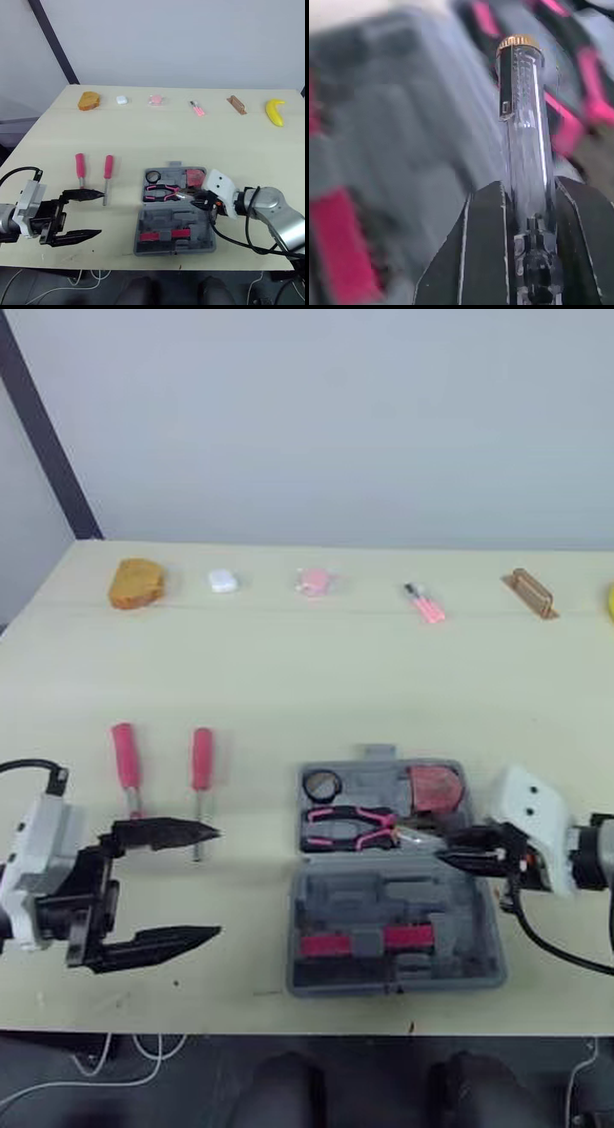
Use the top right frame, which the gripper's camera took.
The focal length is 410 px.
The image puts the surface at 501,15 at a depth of 21 cm.
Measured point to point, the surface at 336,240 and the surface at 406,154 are 5 cm apart.
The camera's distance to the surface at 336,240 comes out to 16 cm.
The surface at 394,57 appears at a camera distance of 21 cm.
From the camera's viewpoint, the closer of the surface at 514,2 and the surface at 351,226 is the surface at 351,226.
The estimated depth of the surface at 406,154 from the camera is 19 cm.
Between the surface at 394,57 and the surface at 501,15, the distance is 6 cm.
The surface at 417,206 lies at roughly 17 cm from the camera.
